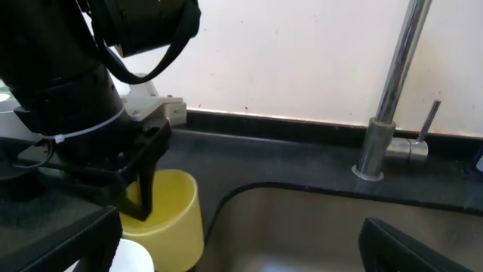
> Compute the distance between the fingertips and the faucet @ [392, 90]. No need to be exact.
35 centimeters.
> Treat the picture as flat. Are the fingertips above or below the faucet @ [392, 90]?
Below.
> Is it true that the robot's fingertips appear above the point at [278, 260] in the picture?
Yes.
